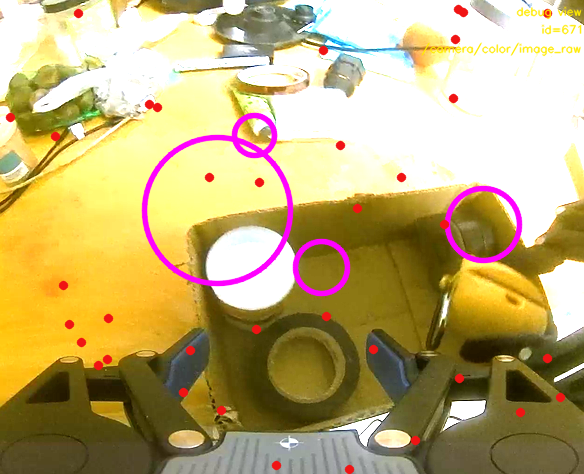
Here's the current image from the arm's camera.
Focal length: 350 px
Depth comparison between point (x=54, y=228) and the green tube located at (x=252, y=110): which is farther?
The green tube located at (x=252, y=110) lies farther out.
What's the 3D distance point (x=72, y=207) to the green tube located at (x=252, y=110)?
The distance is about 6.5 in.
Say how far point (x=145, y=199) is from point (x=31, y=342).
Approximately 5.5 in.
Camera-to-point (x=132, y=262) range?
It's about 8.7 in away.
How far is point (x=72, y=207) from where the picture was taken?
9.2 in from the camera.
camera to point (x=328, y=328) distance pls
That's 7.9 in.
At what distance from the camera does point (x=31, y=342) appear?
It's about 7.4 in away.
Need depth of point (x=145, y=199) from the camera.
About 9.6 in from the camera.
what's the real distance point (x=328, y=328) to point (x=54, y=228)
My estimate is 8.5 in.
